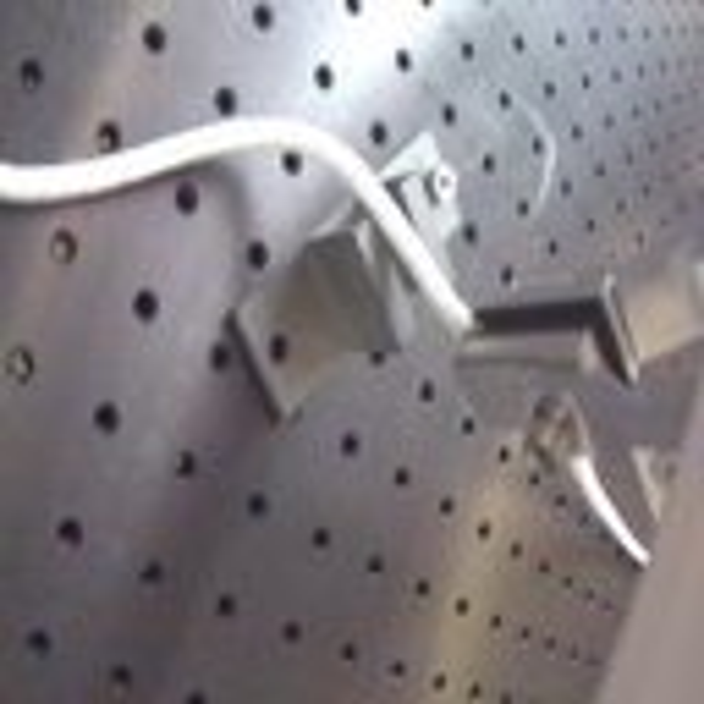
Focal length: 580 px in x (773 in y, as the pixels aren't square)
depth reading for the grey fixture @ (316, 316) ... 17.3 cm
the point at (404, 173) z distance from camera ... 16.2 cm
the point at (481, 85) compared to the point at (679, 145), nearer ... the point at (481, 85)
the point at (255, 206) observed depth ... 16.4 cm
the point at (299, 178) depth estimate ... 17.1 cm
